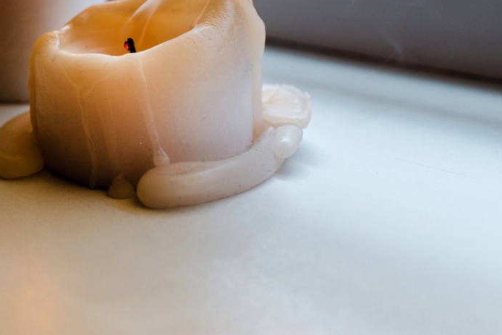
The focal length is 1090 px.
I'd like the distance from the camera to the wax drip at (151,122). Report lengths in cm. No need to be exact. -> 29cm
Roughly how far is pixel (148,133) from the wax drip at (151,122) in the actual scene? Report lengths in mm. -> 3mm
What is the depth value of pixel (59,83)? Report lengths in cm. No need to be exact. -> 30cm
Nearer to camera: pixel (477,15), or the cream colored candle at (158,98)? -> The cream colored candle at (158,98)
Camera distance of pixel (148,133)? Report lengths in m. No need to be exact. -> 0.29m
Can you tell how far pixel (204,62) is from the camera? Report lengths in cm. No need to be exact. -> 29cm
